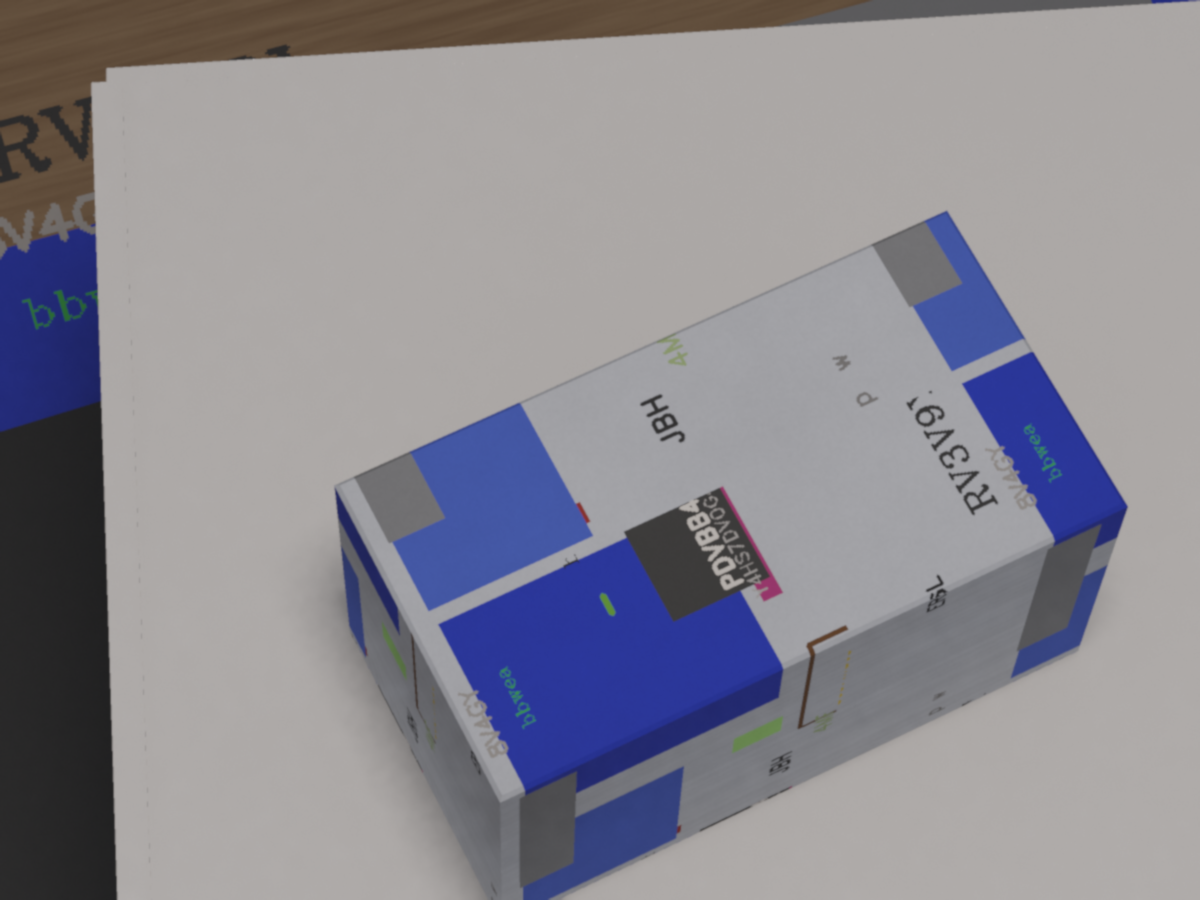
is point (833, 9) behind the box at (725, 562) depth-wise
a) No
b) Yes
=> b) Yes
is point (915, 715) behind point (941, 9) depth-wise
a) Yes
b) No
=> b) No
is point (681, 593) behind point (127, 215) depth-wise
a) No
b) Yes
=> a) No
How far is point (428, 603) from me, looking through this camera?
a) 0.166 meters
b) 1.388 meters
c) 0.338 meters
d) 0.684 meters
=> d) 0.684 meters
